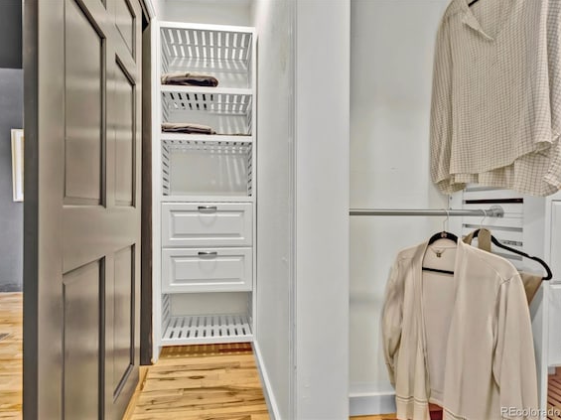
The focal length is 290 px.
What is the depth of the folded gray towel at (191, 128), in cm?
176.2
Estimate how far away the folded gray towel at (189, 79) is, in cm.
173.7
